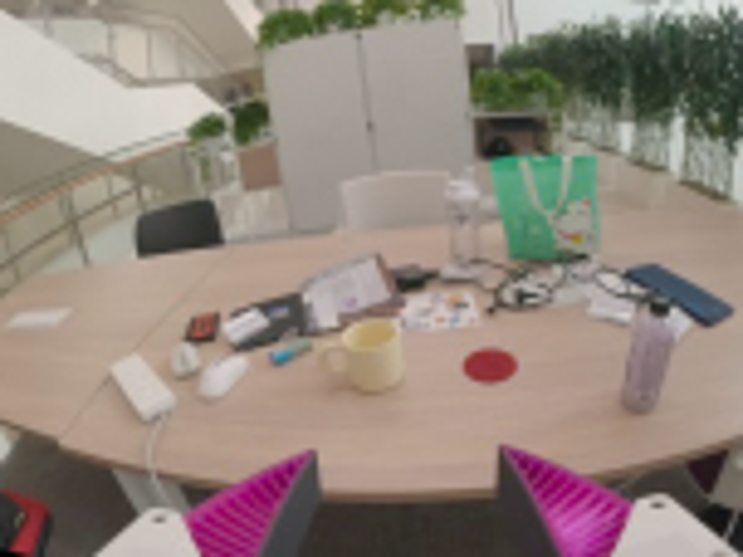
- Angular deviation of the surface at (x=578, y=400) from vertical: 90°
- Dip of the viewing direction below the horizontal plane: 24°
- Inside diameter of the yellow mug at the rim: 8.2 cm
